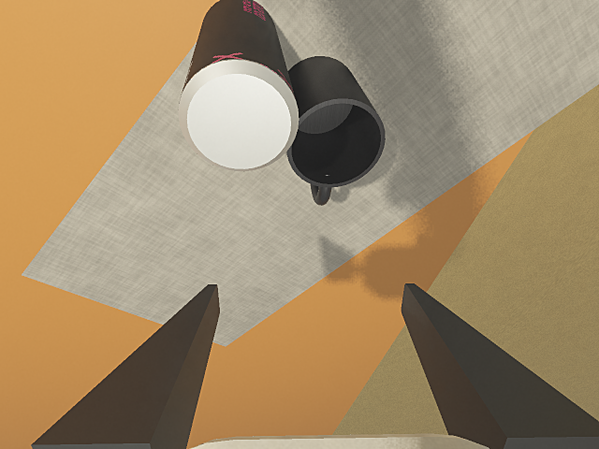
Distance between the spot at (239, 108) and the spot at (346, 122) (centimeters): 16.5 cm
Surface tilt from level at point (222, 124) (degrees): 0 degrees
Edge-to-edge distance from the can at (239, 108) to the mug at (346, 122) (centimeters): 1.5 cm
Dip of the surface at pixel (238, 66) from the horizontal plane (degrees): 45 degrees
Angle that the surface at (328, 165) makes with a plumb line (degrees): 0 degrees
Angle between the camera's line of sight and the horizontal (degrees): 47 degrees
